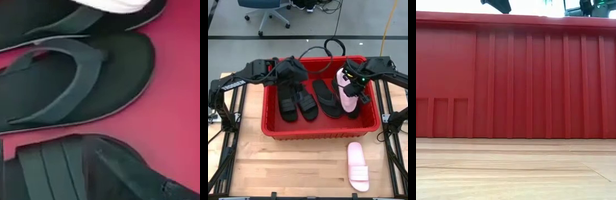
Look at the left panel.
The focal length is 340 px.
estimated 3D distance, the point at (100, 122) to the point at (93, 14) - 135 millimeters
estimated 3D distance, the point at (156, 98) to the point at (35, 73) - 154 millimeters
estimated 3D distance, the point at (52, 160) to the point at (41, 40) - 170 millimeters
